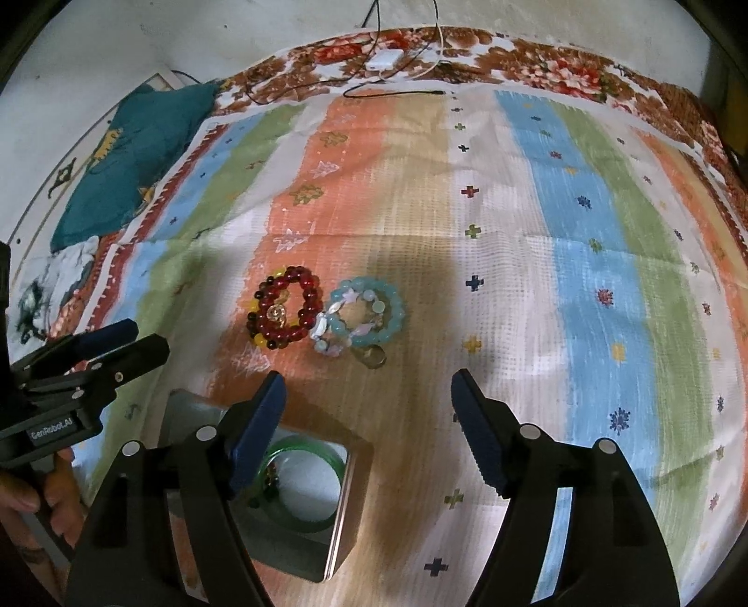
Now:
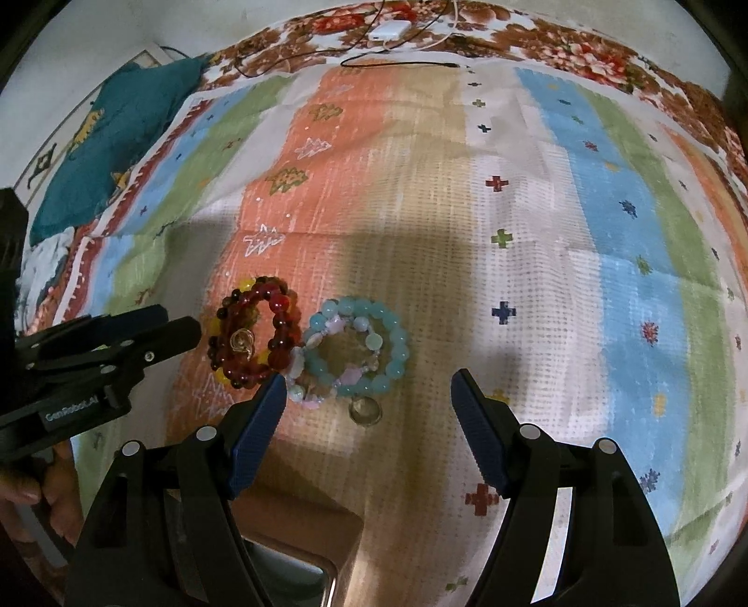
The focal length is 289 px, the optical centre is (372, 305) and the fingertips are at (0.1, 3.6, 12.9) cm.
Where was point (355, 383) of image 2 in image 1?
[365, 335]
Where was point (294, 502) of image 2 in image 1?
[317, 436]
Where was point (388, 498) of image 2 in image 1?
[393, 424]
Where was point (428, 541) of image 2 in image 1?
[427, 457]
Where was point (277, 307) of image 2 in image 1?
[306, 284]
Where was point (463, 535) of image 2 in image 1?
[455, 449]
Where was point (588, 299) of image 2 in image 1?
[544, 271]
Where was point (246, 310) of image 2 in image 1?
[279, 291]
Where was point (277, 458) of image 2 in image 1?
[305, 400]
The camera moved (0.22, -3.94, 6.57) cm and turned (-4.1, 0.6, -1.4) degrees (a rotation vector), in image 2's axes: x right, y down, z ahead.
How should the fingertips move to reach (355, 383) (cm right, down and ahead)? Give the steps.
In image 1: (365, 335)
Lens distortion: small
With the camera's turn undone = (365, 335) rotated by (4.1, -0.6, 1.4) degrees = (362, 314)
Shift in y = 314 − 383 = -69 px
Pixels from centre = 314 − 305 = 9 px
Depth = (focal length × move down − pixels from centre × move ahead) / shift = (289 × (-3.94) − 9 × 6.57) / (-69) = (-1138.66 − 59.13) / (-69) = -1197.79 / (-69) = 17.4 cm
Right of the camera = (x − centre x) × depth / focal length = (355 − 372) × 17.4 / 289 = -1.0 cm
Down from the camera = (y − centre y) × depth / focal length = (383 − 305) × 17.4 / 289 = 4.7 cm
From the fingertips = (right, down, depth) − fingertips = (-1.0, 4.7, 17.4) − (0.1, 3.6, 12.9) = (-1.1, 1.1, 4.5) cm
Would the fingertips close on that exact spot? no
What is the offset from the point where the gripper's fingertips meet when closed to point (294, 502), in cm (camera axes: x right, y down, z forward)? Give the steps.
In image 1: (317, 436)
Lens distortion: too large to triangulate
Depth by eye ≈ 14.1 cm
Right of the camera ≈ -4.8 cm
Down from the camera ≈ 12.0 cm
From the fingertips = (right, down, depth) − fingertips = (-4.8, 12.0, 14.1) − (0.1, 3.6, 12.9) = (-4.9, 8.4, 1.2) cm
Would the fingertips close on that exact spot? no
